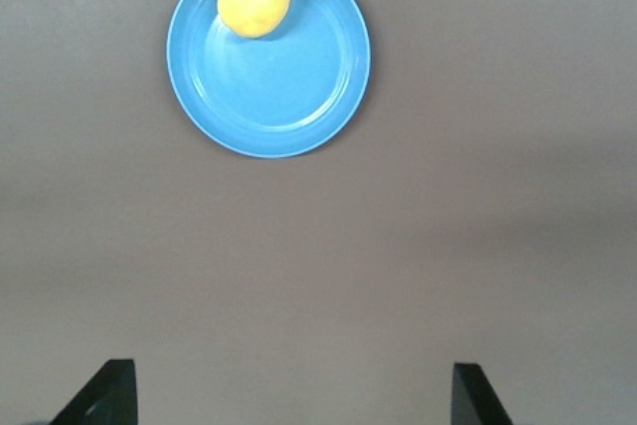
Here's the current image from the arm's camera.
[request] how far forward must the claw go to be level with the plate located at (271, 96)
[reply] 40.0 centimetres or so.
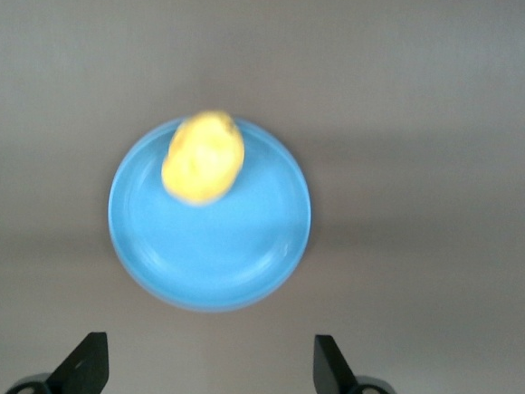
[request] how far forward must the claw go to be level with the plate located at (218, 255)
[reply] 20.8 centimetres or so.
